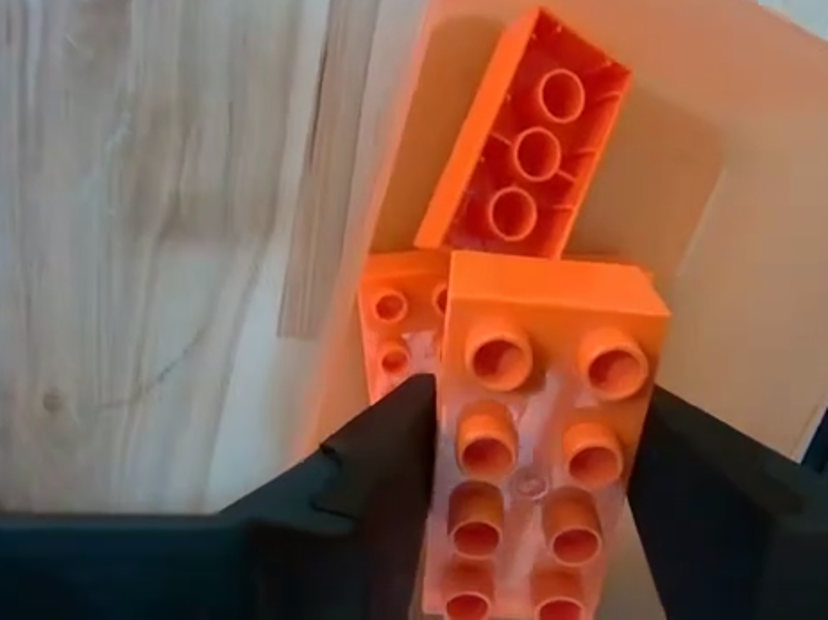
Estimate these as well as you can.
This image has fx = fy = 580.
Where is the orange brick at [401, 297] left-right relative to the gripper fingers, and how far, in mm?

That's 31 mm to the left.

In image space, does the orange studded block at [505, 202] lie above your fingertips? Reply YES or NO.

YES.

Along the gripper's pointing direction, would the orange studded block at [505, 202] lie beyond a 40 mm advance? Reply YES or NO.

YES.

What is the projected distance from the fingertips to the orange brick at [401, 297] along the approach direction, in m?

0.045 m along the approach axis.

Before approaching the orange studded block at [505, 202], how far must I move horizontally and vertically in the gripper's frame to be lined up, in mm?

You'd move 4 mm to the left and 29 mm up.

